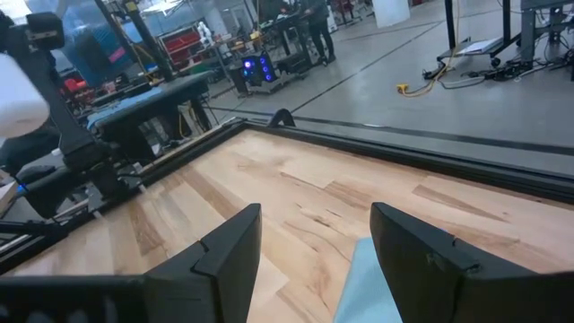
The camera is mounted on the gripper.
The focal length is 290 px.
Is the spot at (321, 202) nearer to the camera than the cloth at pixel (368, 287), or the other way round? Answer: The cloth at pixel (368, 287)
Check if the spot at (215, 275) is closer to camera than the spot at (142, 266). Answer: Yes
Estimate the camera's range to the mug at pixel (18, 90). Answer: 16.1 inches
